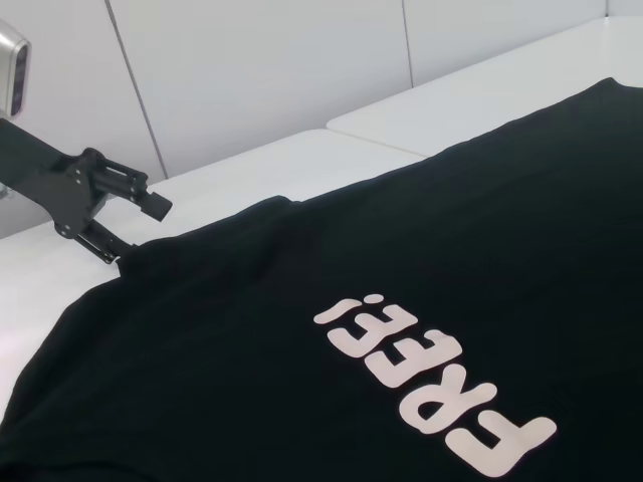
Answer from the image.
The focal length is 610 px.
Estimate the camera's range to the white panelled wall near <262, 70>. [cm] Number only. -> 82.5
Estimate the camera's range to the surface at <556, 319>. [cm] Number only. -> 36.0
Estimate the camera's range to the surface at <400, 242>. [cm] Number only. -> 48.1
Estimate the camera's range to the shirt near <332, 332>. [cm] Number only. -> 38.9
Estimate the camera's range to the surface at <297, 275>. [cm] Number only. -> 46.2
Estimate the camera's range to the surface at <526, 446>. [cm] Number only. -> 28.1
